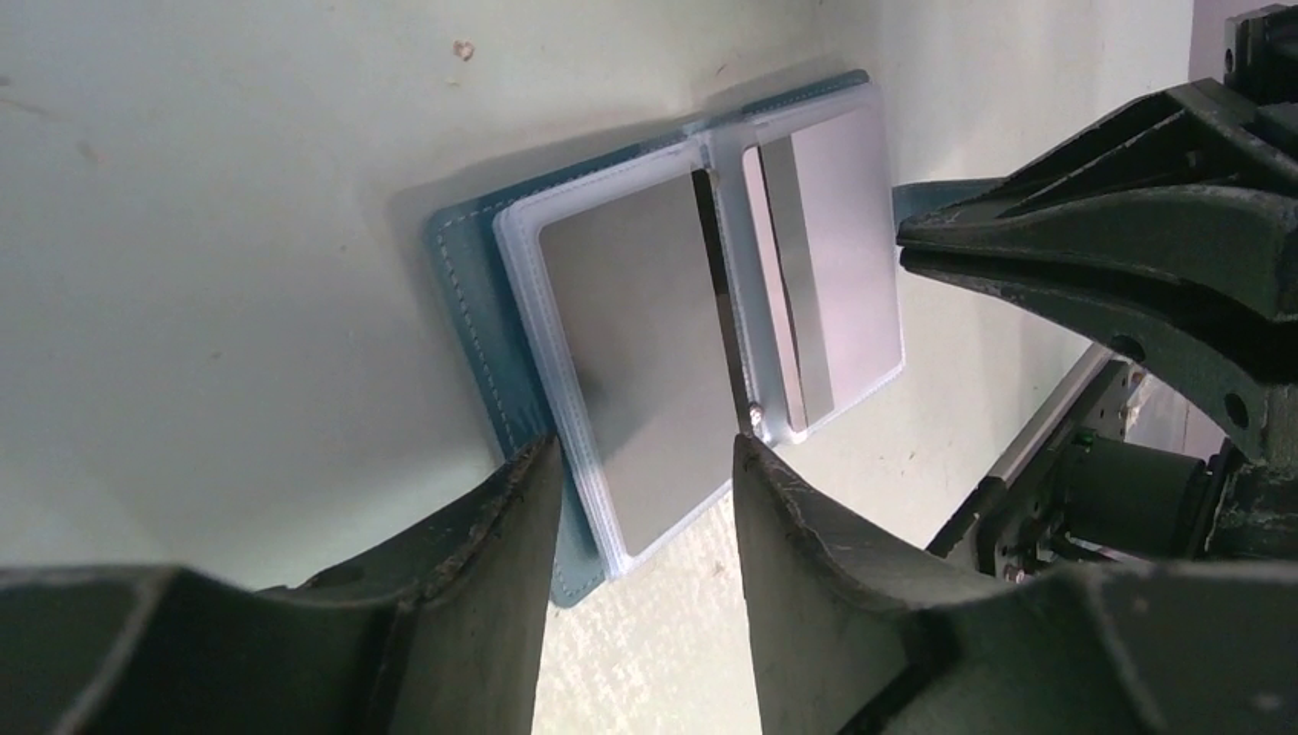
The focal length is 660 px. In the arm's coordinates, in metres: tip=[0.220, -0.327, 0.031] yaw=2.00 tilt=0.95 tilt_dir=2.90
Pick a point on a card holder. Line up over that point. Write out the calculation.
Card holder: at (669, 279)
Going straight down, the gripper lands at: (612, 436)
Gap right in the image ≈ 0.018 m
Gap up in the image ≈ 0.037 m
Image right, in the arm's axes = (cos(yaw), sin(yaw)) = (cos(2.00), sin(2.00)) = (-0.416, 0.909)
Image up, in the arm's axes = (-sin(yaw), cos(yaw)) = (-0.909, -0.416)
Move = gap right × image right + gap up × image up = 0.018 × (-0.416, 0.909) + 0.037 × (-0.909, -0.416) = (-0.041, 0.001) m
Goal = tip + move = (0.220, -0.327) + (-0.041, 0.001) = (0.179, -0.326) m
Length of the move = √((-0.041)² + 0.001²) = 0.041 m
Lined up before moving (within 0.02 m)? 0.041 ≥ 0.02, so no
